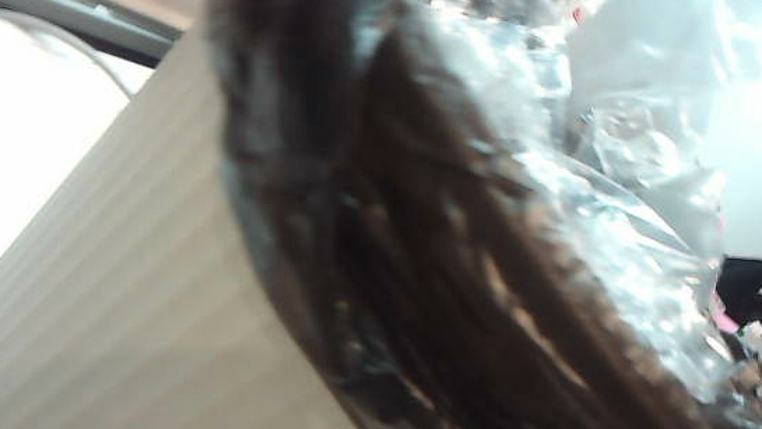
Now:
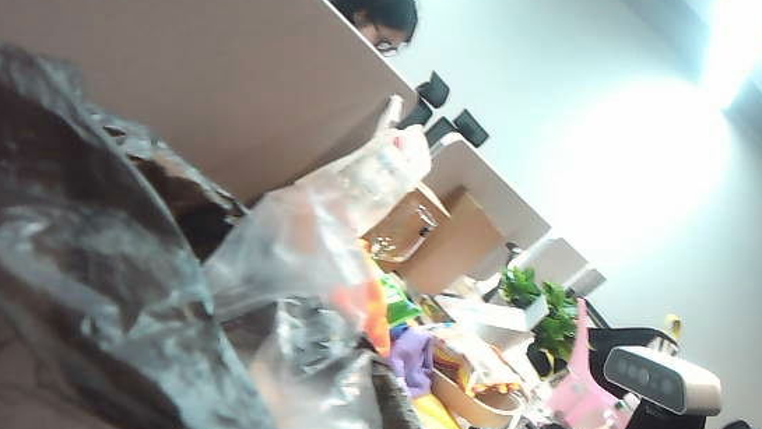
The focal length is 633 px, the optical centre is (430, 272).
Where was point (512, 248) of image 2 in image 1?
hidden
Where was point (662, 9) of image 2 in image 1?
out of view
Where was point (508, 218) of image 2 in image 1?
hidden
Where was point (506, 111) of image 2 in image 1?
hidden
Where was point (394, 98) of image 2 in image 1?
out of view
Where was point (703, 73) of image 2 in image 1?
out of view
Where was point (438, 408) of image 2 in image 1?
hidden
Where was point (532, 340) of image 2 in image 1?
hidden
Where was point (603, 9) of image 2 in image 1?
out of view
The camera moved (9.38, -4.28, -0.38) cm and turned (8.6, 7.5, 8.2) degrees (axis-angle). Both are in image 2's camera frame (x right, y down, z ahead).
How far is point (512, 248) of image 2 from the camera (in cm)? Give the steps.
Match in image 1: hidden, so can't triangulate
Depth by eye ≈ 211.0 cm
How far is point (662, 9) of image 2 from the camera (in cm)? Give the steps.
Match in image 1: out of view, so can't triangulate
Depth by eye ≈ 502.1 cm
